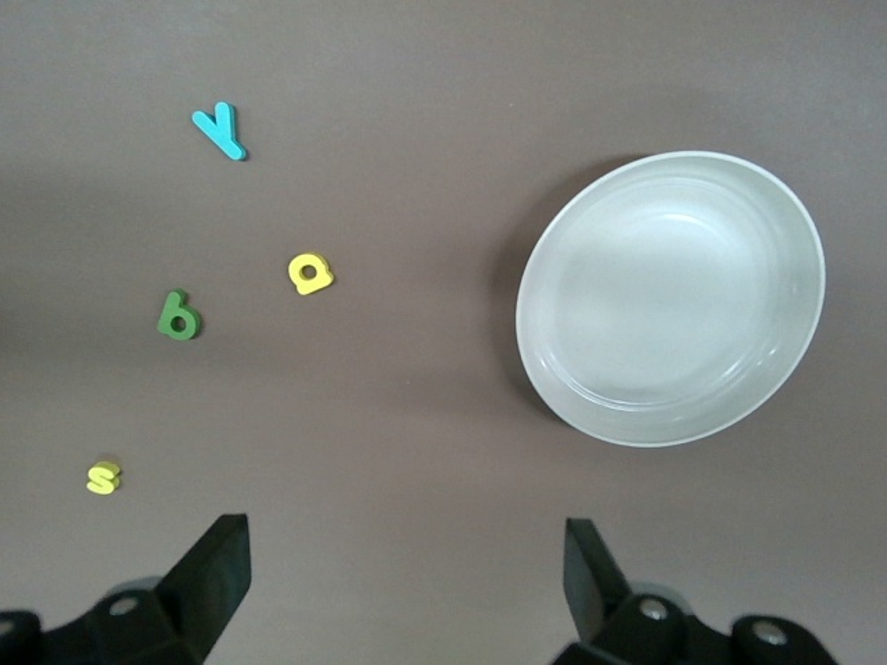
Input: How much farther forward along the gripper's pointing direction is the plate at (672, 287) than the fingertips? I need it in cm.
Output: Around 20.3 centimetres to go.
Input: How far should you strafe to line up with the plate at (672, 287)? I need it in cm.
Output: 16.5 centimetres to the right to line up with the plate at (672, 287).
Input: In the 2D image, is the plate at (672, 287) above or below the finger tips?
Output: The plate at (672, 287) appears above the finger tips in the 2D image.
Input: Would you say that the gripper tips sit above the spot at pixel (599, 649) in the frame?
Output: Yes.
